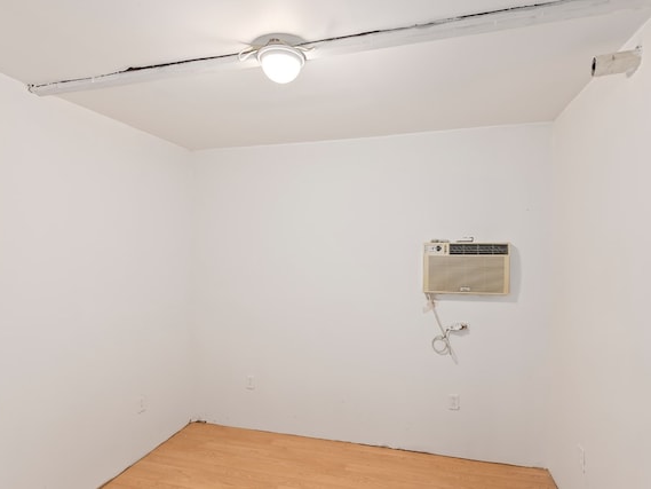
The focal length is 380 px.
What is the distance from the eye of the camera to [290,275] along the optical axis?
3.34m

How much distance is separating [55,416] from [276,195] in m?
2.15

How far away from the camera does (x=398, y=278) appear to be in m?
3.06

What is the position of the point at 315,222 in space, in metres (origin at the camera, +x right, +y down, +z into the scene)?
(-0.09, -0.19, 3.28)

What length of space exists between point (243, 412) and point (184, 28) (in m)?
3.06

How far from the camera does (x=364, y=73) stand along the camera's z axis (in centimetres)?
194

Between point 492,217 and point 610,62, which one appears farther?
point 492,217

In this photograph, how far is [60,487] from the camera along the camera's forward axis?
7.70 feet

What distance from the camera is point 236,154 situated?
3.49 meters

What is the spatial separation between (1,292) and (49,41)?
1.29 meters

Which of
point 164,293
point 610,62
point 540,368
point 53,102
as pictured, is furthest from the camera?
point 164,293

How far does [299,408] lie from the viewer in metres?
3.31

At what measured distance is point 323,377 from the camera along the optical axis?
10.6 feet

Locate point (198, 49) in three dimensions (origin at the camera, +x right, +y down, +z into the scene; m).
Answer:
(-0.57, -0.87, 1.72)

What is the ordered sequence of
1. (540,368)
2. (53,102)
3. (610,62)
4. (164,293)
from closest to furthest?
(610,62) → (53,102) → (540,368) → (164,293)

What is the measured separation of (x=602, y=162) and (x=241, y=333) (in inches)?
115

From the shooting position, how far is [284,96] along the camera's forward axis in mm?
2263

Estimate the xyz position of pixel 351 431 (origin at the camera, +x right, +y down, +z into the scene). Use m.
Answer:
(0.22, 1.55, 3.18)

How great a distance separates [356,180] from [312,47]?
1599 mm

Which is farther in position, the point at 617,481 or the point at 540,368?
the point at 540,368

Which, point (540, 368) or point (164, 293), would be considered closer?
point (540, 368)

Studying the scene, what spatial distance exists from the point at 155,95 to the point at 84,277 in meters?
1.26

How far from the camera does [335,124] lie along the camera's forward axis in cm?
278
